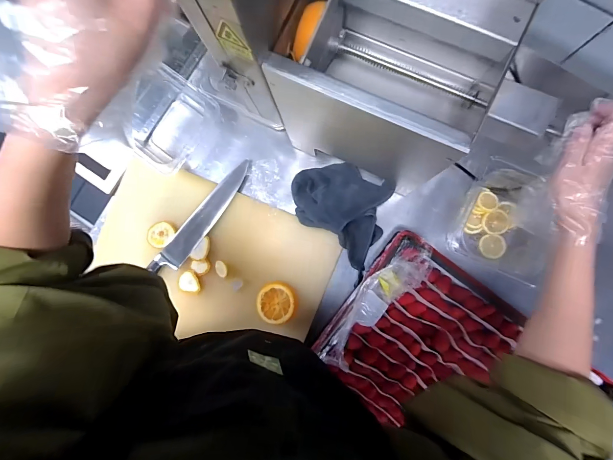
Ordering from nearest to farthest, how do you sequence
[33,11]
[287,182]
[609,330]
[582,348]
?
[33,11] < [582,348] < [287,182] < [609,330]

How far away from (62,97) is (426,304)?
54.5 cm

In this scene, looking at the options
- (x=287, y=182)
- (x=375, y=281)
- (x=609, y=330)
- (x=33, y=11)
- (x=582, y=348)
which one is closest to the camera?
(x=33, y=11)

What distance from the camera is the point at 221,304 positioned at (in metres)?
0.59

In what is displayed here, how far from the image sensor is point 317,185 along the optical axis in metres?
0.59

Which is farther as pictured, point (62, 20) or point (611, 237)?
point (611, 237)

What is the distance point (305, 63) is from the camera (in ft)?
1.15

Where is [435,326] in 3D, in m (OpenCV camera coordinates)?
(0.222, 0.167, 0.540)

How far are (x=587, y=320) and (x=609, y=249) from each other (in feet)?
3.53

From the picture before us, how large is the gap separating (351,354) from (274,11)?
517 millimetres

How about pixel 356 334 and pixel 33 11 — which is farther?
pixel 356 334

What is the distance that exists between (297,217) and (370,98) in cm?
29.1

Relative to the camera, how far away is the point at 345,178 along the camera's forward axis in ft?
1.91

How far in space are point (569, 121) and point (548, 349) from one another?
0.26 m

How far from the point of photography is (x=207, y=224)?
60.7 centimetres

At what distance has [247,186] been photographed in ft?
2.01

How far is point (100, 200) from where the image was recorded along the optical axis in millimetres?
634

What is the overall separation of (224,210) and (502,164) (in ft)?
1.59

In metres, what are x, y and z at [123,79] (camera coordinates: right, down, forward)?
(-0.112, -0.092, 0.191)

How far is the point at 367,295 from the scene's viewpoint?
0.53 metres

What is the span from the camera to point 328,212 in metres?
0.57

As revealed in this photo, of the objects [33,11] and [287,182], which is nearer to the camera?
[33,11]

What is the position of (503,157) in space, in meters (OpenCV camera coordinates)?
(0.305, -0.113, 0.486)
